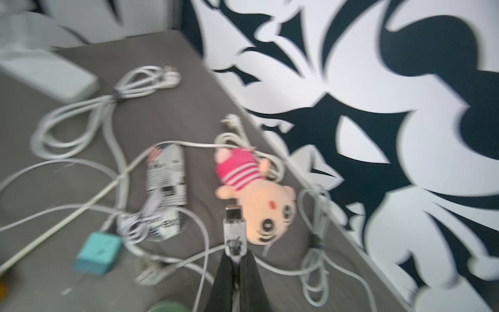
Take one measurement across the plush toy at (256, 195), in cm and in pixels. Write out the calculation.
Physical size ≈ 17.6 cm
Endpoints: (223, 148), (283, 233)
Size in pixels = √((283 - 223)² + (233 - 148)²) = 104 px
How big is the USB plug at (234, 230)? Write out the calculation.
Physical size ≈ 2.5 cm
Endpoints: (233, 206), (237, 263)
Size in pixels = √((237 - 233)² + (263 - 206)²) = 57 px
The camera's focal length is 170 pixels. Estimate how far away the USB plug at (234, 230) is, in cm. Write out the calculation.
Distance = focal length × physical size / size in pixels = 170 × 2.5 / 57 = 7.5 cm
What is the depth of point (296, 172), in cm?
44.9
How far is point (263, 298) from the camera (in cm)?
6.2
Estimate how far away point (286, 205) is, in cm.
29.2
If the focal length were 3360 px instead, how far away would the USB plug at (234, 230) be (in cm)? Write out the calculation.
Distance = focal length × physical size / size in pixels = 3360 × 2.5 / 57 = 147.4 cm
